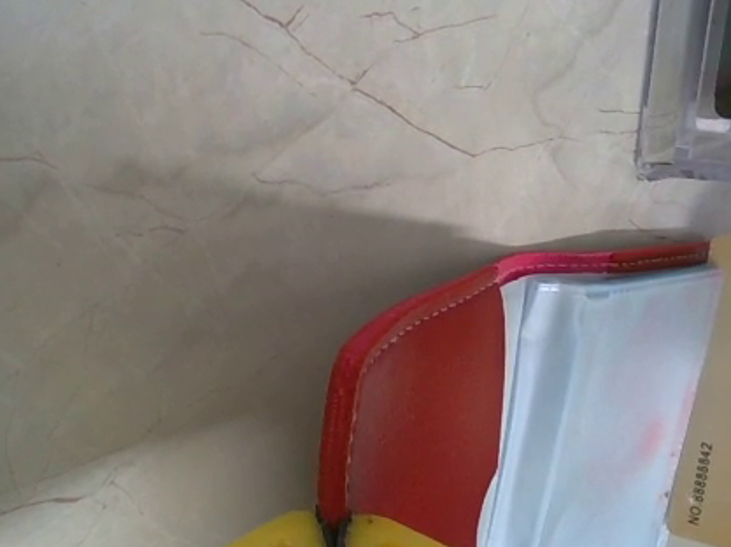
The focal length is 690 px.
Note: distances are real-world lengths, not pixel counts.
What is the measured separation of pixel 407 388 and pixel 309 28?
2.41 inches

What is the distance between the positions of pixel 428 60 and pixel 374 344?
4.8 centimetres

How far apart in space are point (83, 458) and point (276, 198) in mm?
48

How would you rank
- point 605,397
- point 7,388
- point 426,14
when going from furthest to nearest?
1. point 605,397
2. point 426,14
3. point 7,388

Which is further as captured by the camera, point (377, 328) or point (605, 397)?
point (605, 397)

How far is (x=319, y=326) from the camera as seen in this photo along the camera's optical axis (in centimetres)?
11.8

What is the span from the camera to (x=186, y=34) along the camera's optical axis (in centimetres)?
9.0

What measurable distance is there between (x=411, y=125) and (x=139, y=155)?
0.154 feet

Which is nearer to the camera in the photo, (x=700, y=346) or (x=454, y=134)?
(x=454, y=134)

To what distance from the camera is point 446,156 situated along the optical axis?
0.124 metres

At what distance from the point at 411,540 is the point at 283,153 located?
0.190 feet

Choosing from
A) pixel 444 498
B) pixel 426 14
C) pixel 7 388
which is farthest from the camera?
pixel 444 498

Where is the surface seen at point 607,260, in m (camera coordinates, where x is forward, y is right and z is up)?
(0.157, 0.054, 0.003)

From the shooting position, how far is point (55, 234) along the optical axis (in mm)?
87

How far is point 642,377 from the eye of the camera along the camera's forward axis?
0.165 m

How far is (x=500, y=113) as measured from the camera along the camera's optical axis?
129 millimetres

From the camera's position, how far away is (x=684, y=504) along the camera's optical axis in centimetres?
18.8

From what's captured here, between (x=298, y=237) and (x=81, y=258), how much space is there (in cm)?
3.4

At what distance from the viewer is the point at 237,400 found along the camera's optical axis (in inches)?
4.42

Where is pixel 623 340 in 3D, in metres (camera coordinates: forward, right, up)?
(0.157, 0.058, -0.015)

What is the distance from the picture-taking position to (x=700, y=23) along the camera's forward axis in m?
0.159

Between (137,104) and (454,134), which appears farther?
(454,134)

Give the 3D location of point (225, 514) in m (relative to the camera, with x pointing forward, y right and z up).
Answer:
(0.117, -0.024, -0.042)
